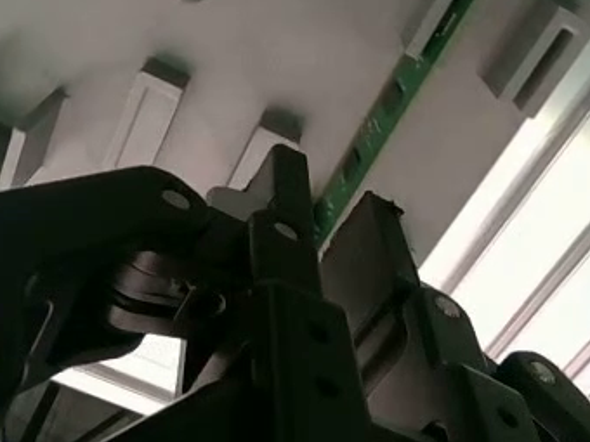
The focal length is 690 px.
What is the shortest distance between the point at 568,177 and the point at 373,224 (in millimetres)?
162

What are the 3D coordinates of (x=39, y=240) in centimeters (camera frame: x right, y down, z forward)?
(-3.4, 0.3, 9.0)

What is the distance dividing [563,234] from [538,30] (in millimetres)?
100

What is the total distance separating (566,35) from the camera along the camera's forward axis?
22.6cm

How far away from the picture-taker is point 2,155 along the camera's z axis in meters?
0.26

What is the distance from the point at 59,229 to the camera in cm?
9.4

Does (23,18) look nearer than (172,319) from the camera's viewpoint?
No

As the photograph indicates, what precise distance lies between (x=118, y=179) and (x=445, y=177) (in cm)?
18.4

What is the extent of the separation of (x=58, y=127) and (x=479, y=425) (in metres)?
0.22

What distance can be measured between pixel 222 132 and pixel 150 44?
0.04 meters

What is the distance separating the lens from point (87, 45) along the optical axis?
0.25m

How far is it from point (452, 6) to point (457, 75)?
0.04 meters

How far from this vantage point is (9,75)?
0.26 m

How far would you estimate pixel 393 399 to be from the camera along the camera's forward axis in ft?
0.38

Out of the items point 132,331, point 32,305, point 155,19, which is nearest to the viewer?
point 32,305

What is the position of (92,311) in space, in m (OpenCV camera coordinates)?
(-0.031, 0.014, 0.105)

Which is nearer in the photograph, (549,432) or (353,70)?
(549,432)

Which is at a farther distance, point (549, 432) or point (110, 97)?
point (110, 97)

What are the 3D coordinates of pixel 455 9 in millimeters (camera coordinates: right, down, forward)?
(51, -68, 223)

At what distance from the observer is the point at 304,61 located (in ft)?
0.82

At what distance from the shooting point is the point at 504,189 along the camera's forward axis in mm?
283

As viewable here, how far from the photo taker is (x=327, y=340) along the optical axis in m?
0.09

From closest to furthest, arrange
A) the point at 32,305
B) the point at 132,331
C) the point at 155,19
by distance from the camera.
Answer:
the point at 32,305 → the point at 132,331 → the point at 155,19
